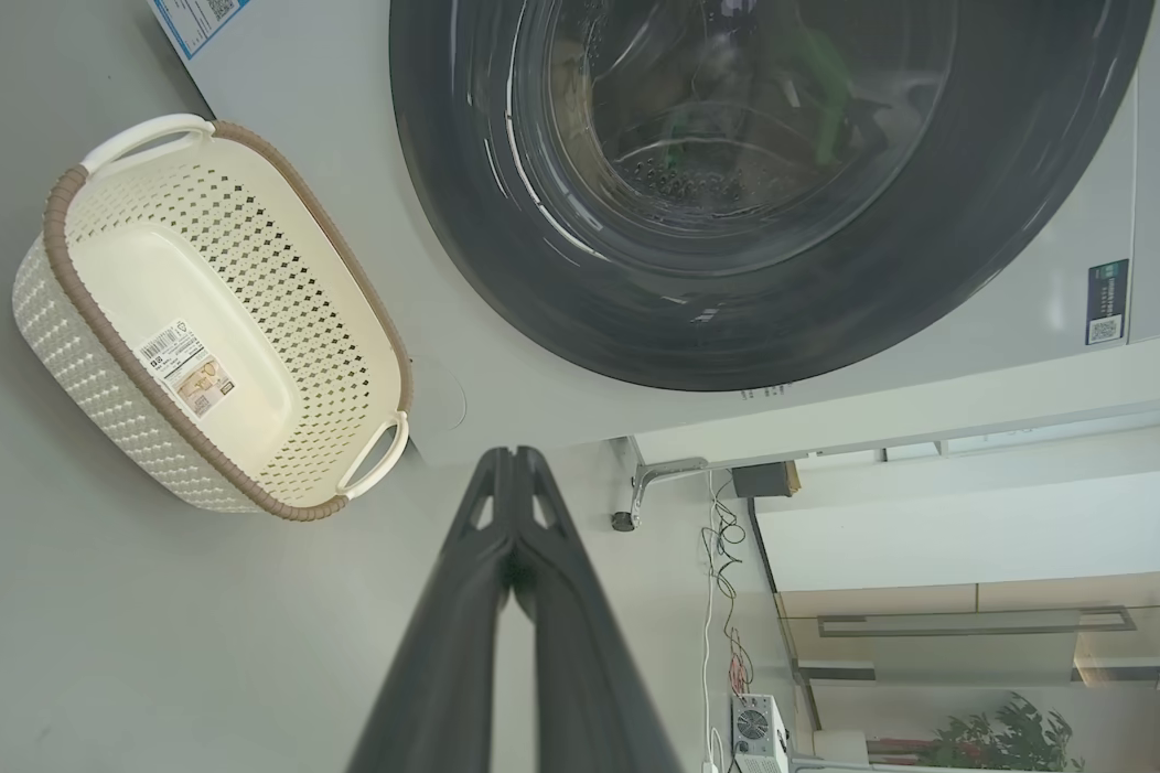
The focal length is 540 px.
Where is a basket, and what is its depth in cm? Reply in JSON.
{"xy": [207, 329], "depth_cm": 51.2}
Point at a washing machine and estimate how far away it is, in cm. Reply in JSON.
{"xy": [702, 211], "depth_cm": 46.3}
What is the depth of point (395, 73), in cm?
43.0
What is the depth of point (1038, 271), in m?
0.382
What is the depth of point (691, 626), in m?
1.827
